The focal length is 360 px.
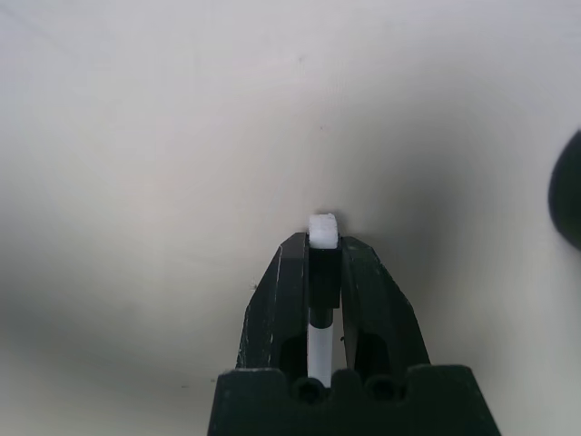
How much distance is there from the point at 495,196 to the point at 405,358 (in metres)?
0.08

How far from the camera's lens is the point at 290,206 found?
13.2cm

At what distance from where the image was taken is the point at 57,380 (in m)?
0.16

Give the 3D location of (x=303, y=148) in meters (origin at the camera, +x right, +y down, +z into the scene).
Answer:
(0.006, -0.023, 0.124)

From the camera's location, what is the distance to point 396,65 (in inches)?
4.50

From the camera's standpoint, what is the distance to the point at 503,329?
14.8 centimetres

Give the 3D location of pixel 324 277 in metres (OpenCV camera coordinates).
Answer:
(0.012, 0.020, 0.118)

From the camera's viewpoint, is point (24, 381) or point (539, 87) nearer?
point (539, 87)

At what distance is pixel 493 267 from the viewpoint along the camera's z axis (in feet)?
0.46

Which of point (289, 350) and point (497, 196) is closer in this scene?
point (289, 350)

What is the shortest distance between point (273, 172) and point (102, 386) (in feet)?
0.42

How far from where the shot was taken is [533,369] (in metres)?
0.15

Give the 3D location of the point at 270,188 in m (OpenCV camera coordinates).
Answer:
(-0.006, -0.010, 0.129)

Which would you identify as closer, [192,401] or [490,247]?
[490,247]

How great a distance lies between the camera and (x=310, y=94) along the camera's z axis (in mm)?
118

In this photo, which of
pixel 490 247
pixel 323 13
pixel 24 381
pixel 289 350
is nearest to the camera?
pixel 289 350

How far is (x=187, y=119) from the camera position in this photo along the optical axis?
0.12 metres

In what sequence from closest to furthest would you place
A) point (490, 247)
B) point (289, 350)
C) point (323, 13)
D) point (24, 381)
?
1. point (289, 350)
2. point (323, 13)
3. point (490, 247)
4. point (24, 381)

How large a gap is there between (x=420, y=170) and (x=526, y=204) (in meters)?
0.04

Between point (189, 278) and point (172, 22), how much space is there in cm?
9.1

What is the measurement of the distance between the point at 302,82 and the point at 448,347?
0.12 metres

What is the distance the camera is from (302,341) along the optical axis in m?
0.08

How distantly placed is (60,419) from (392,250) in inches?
6.86
